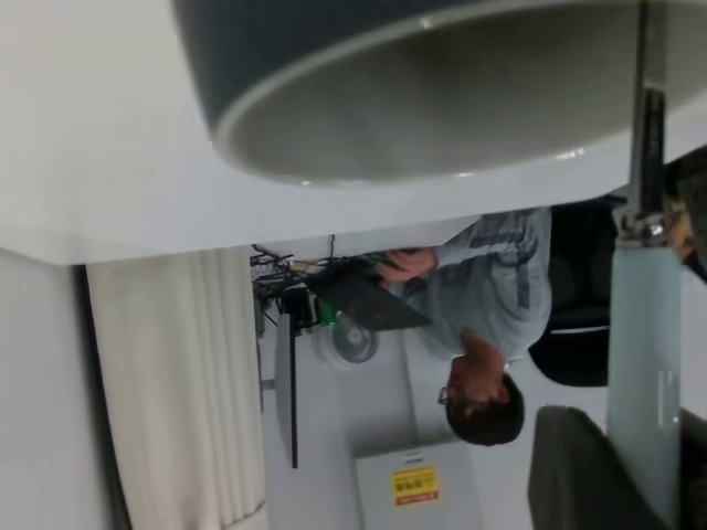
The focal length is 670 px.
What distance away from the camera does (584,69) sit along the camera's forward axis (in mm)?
131

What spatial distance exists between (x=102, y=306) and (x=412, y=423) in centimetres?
242.9

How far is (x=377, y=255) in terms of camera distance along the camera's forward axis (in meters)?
1.576

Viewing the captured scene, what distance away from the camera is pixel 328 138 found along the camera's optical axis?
13.1 cm

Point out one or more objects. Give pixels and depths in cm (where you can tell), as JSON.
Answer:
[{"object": "cup", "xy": [442, 122], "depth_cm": 13.8}, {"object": "pale handle", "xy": [643, 364]}, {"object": "person", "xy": [486, 298], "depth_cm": 189.0}]

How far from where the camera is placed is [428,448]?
2984 millimetres

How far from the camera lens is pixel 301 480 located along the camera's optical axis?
117.78 inches

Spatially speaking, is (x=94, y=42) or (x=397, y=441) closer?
(x=94, y=42)

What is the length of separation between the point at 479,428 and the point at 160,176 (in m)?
1.554

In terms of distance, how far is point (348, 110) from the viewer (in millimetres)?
133

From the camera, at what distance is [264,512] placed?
2.766 feet

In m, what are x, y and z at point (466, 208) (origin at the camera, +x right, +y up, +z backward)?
(0.124, 0.066, -0.702)

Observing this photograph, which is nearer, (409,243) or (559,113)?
(559,113)

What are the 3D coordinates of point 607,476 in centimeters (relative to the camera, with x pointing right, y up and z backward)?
(3.6, -2.9, -9.6)

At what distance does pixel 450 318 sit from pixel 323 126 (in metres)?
1.910

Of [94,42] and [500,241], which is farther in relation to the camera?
[500,241]

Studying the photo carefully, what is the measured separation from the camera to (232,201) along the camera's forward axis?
52.9 centimetres

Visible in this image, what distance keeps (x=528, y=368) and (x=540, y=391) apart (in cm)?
10.8
